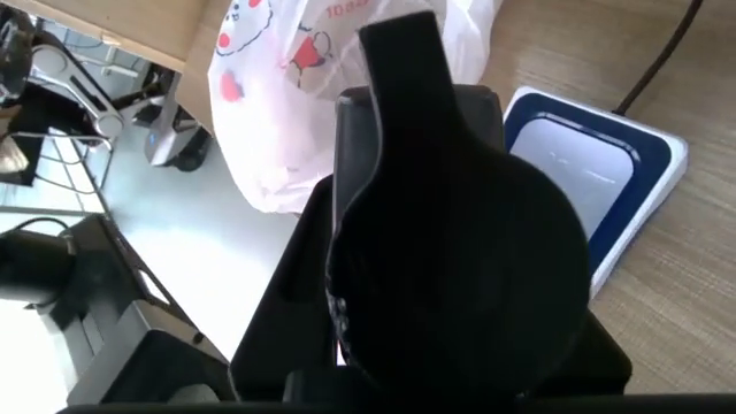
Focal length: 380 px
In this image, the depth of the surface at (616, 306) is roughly 0.241 m.
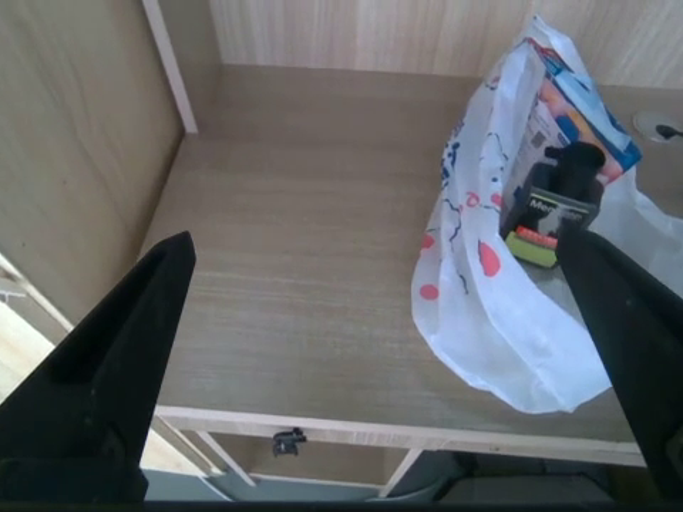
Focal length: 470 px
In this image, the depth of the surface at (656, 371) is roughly 0.091 m.
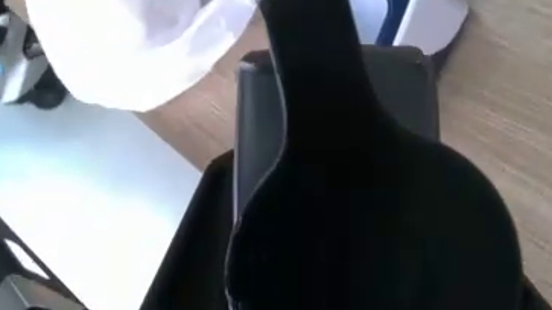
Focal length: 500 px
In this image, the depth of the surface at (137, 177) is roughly 1.726 m.
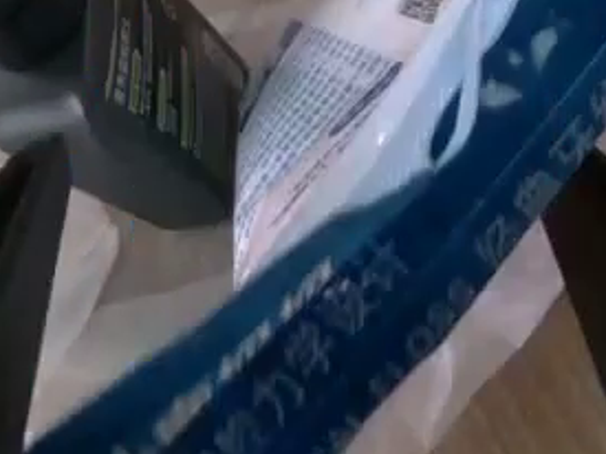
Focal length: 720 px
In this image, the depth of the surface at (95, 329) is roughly 0.240 m.
